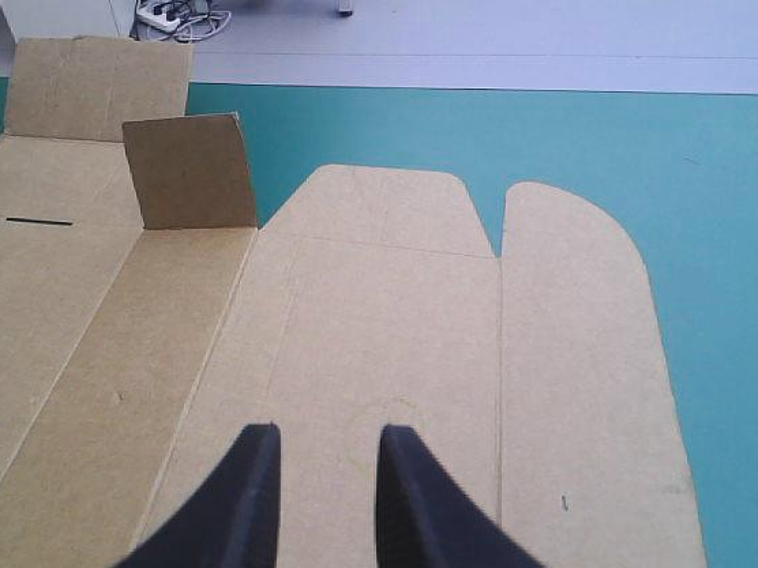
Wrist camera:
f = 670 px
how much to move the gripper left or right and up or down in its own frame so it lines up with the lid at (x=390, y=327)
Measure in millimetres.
It's 45 mm right and 108 mm down in the gripper's frame.
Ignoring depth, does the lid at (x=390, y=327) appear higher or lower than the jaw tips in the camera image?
The lid at (x=390, y=327) is higher in the camera image.
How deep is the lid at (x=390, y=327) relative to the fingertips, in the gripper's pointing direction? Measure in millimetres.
It's 315 mm.
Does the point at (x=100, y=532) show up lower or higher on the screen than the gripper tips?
In the image, the point at (x=100, y=532) appears lower than the gripper tips.
